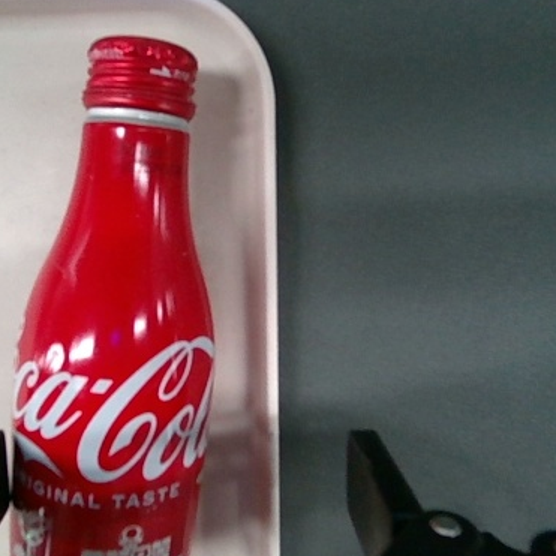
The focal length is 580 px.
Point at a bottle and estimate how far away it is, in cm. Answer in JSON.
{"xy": [116, 348], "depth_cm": 13.2}
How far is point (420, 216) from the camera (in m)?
0.184
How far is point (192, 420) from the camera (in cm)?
14.3
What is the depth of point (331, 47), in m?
0.181
